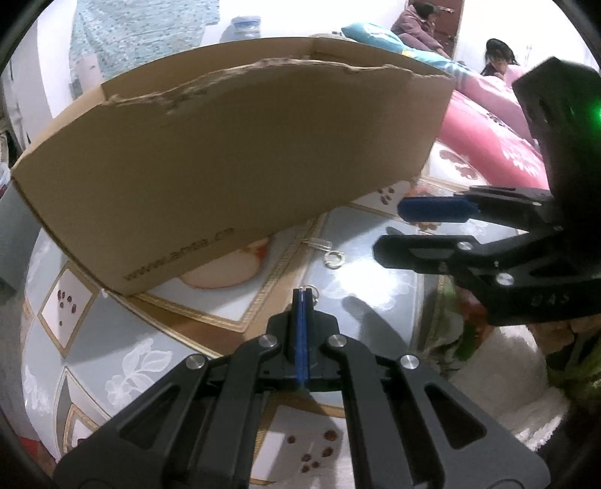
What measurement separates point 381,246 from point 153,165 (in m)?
0.112

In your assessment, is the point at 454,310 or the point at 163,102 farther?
the point at 454,310

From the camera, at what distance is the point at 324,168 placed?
0.447ft

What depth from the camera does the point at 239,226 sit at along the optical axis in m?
0.135

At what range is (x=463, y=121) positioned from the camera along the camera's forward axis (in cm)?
29.7

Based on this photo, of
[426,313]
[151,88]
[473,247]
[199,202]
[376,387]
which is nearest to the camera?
[376,387]

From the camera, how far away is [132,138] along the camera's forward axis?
2.44 inches

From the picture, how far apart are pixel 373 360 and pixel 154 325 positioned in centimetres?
12.4

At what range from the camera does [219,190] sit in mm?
107

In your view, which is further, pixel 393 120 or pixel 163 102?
pixel 393 120

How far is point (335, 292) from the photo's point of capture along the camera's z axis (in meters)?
0.136

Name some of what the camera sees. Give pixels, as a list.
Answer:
- small silver ring (314, 292)

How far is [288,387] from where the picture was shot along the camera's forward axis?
0.224ft

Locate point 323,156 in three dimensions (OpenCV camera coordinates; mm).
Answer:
(12, -48, 127)

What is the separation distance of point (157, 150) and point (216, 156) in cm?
2.7

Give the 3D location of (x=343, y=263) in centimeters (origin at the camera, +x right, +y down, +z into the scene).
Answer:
(2.7, 1.5, 14.8)

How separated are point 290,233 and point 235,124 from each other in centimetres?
9.0

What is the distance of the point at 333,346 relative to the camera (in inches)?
2.97
